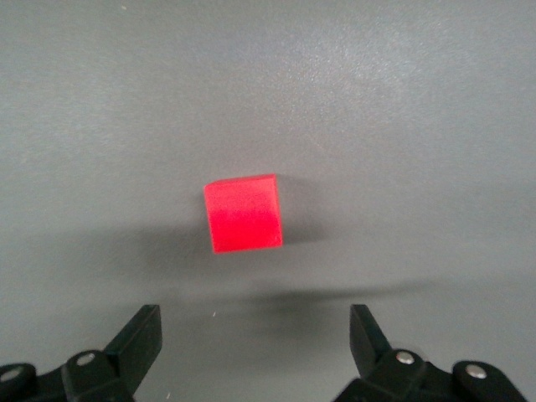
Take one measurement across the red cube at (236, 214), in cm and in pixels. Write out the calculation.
Physical span: about 3.4 cm
Edges: (208, 218), (279, 209)
Span in the image = sqrt((279 - 208)^2 + (218 - 209)^2) = 72 px
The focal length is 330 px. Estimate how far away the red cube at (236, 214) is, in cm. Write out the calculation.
Distance from the camera = focal length * physical span / span in the image = 330 * 3.4 / 72 = 15.6 cm
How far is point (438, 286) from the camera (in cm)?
19.3
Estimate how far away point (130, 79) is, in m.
0.182
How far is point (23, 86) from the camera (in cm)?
18.3
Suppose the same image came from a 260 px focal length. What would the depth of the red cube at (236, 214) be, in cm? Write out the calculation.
Distance from the camera = focal length * physical span / span in the image = 260 * 3.4 / 72 = 12.3 cm
